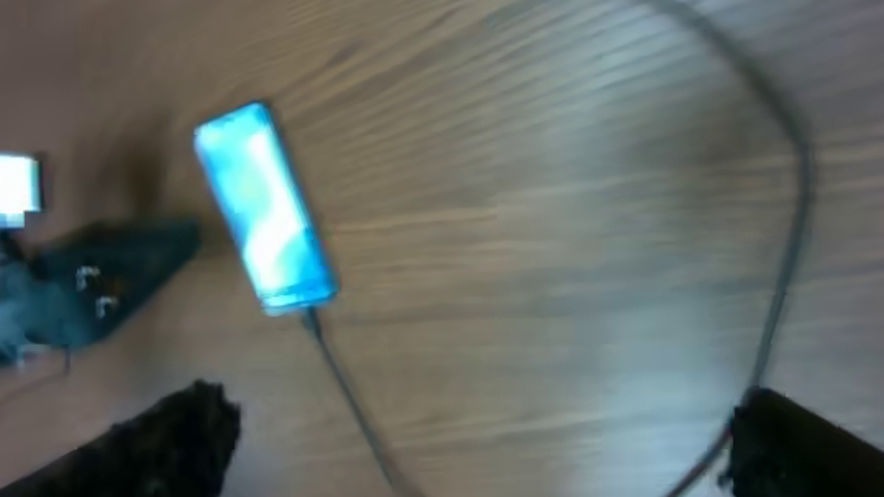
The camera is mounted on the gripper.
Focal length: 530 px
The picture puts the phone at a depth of 41.6 cm.
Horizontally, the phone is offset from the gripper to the left.
